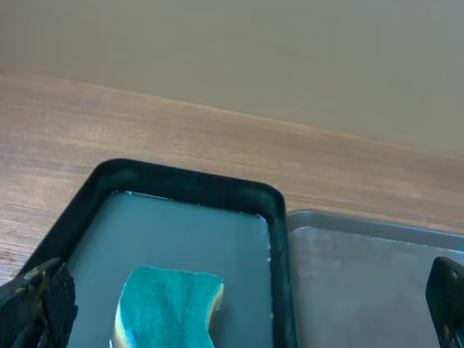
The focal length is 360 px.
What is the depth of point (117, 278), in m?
0.282
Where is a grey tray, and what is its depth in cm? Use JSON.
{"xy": [361, 258], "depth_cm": 35.8}
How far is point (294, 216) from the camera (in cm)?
38.2
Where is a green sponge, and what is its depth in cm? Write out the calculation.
Location: (171, 298)
Opposite edges: (119, 305), (211, 315)
Size in pixels = sqrt((211 - 119)^2 + (315 - 305)^2) = 93 px
Actual size ≈ 6.0 cm
Distance from the camera = focal length * actual size / size in pixels = 360 * 6.0 / 93 = 23.2 cm
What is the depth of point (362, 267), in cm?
34.8
